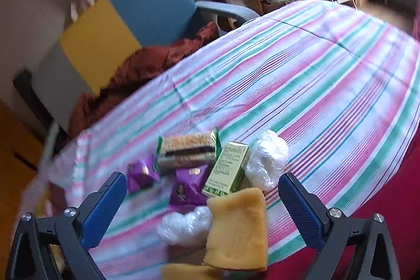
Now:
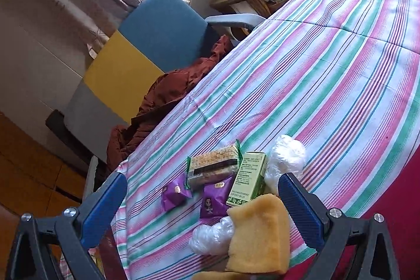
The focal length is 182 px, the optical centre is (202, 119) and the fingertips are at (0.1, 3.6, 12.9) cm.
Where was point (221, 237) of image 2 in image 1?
[195, 228]
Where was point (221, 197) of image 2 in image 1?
[196, 184]
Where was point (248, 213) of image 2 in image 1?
[230, 205]
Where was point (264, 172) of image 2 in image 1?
[245, 165]
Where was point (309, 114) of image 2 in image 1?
[294, 115]
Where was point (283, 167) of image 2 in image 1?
[267, 163]
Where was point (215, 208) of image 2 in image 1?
[188, 196]
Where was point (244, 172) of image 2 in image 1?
[224, 162]
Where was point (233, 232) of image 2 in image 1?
[209, 224]
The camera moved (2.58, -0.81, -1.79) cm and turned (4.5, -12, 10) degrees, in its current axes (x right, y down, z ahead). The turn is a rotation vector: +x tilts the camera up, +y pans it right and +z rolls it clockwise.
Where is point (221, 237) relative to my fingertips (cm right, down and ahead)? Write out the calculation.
In image 1: (195, 228)
Lens distortion: significant, but it mostly cancels in the depth
Corrected for the turn = (195, 228) rotated by (-4.5, 12, -10) degrees = (256, 248)
Parallax in x = 256 - 221 = 35 px
Pixels from centre = 256 - 202 = 54 px
Depth = (focal length * move right - pixels from centre * move ahead) / parallax = (182 * 2.58 - 54 * (-1.79)) / 35 = (469.56 - (-96.66)) / 35 = 566.22 / 35 = 16.2 cm
Right of the camera ≈ 2.0 cm
Down from the camera ≈ 12.3 cm
Offset = (right, down, depth) - fingertips = (2.0, 12.3, 16.2) - (0.1, 3.6, 12.9) = (1.9, 8.7, 3.3) cm
Between the fingers? no
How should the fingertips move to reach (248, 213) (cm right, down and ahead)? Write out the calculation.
In image 1: (230, 205)
Lens distortion: significant, but it mostly cancels in the depth
Corrected for the turn = (230, 205) rotated by (-4.5, 12, -10) degrees = (291, 219)
Parallax in x = 291 - 248 = 43 px
Pixels from centre = 291 - 202 = 89 px
Depth = (focal length * move right - pixels from centre * move ahead) / parallax = (182 * 2.58 - 89 * (-1.79)) / 43 = (469.56 - (-159.31)) / 43 = 628.87 / 43 = 14.6 cm
Right of the camera ≈ 4.3 cm
Down from the camera ≈ 8.5 cm
Offset = (right, down, depth) - fingertips = (4.3, 8.5, 14.6) - (0.1, 3.6, 12.9) = (4.2, 4.9, 1.7) cm
Between the fingers? no
